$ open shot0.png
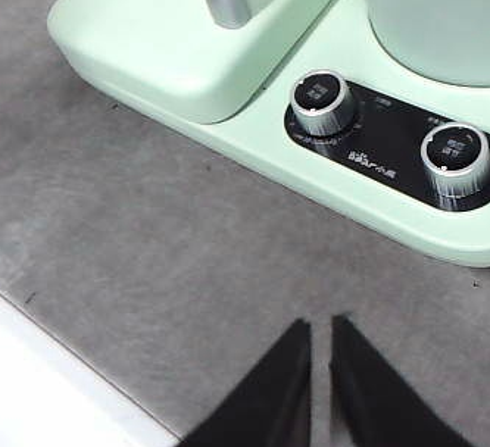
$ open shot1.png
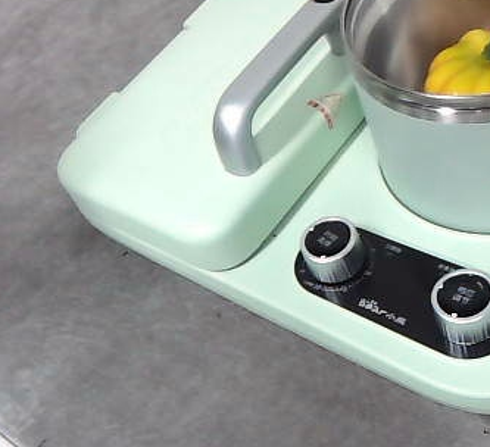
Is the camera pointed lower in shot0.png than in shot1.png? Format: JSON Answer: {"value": "yes"}
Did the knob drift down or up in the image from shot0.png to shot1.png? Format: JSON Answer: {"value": "down"}
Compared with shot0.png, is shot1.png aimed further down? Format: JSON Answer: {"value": "no"}
